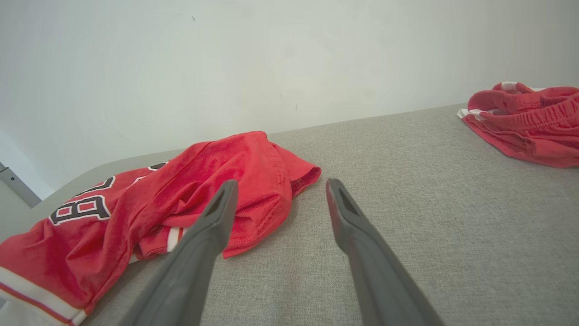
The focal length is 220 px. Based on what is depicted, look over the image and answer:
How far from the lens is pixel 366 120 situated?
0.389 meters

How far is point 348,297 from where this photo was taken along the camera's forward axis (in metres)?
0.155

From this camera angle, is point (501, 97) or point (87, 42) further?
point (87, 42)

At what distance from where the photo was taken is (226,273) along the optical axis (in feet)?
0.629

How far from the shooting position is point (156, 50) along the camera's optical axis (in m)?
0.541

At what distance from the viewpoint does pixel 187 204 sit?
212mm

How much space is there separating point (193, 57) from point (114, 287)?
0.529m

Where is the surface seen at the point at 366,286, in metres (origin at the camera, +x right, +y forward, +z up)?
(0.023, 0.068, -0.033)

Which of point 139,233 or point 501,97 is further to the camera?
point 501,97

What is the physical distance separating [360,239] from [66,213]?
28.3 cm

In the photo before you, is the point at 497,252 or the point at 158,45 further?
the point at 158,45

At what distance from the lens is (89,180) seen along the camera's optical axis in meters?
0.470

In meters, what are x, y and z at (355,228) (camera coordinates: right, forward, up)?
(0.025, 0.083, -0.018)

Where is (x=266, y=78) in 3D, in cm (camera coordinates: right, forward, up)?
(-6.0, 53.9, 25.0)

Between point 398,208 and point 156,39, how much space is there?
0.654m

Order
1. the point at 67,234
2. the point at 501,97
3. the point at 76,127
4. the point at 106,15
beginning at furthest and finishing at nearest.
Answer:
the point at 76,127 > the point at 106,15 > the point at 501,97 > the point at 67,234

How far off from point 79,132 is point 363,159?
36.96 inches

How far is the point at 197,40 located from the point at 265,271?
56.2cm

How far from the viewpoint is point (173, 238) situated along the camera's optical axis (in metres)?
0.207

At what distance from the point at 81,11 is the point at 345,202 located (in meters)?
0.816

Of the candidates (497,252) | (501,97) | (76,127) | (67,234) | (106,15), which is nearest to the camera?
(497,252)

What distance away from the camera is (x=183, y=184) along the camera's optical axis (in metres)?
0.228

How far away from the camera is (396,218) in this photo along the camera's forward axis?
0.195 meters
